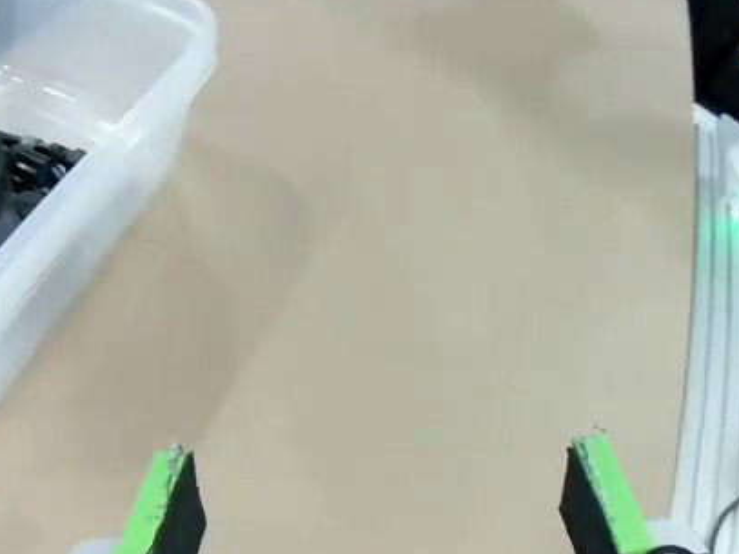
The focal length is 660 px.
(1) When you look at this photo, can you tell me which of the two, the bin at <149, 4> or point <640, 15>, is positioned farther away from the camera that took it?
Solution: Point <640, 15>
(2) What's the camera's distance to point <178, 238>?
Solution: 15.9 inches
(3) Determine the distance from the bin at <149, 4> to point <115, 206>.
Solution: 5.0 inches
